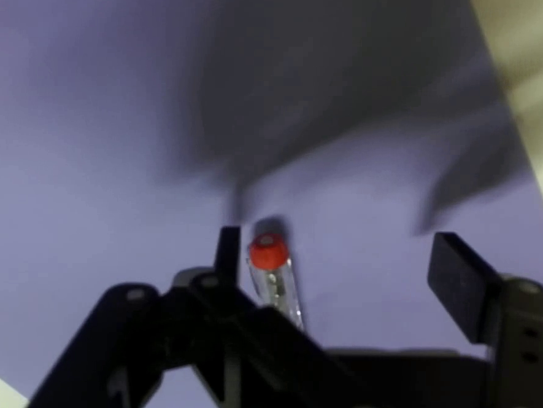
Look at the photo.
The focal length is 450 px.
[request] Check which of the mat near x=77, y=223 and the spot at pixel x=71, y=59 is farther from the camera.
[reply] mat near x=77, y=223
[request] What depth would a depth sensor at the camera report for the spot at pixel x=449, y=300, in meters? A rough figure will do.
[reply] 0.15
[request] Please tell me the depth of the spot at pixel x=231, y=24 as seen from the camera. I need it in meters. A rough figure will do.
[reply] 0.15
